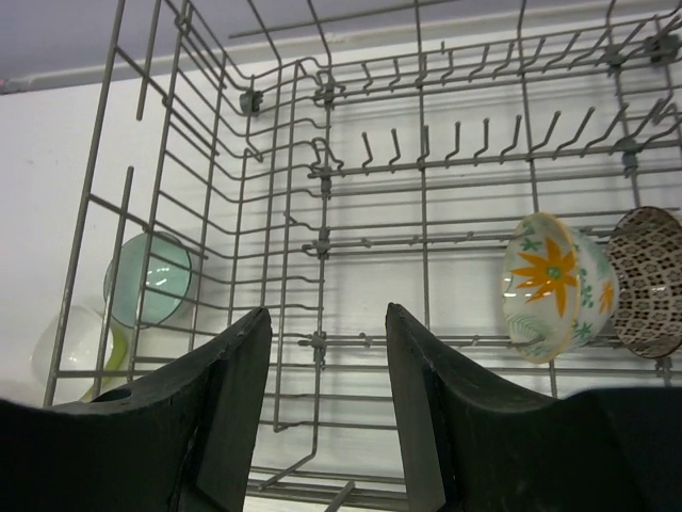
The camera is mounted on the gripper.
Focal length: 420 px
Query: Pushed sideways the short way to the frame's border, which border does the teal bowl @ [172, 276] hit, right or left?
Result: left
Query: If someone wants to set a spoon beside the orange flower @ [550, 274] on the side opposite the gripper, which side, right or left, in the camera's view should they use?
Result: right
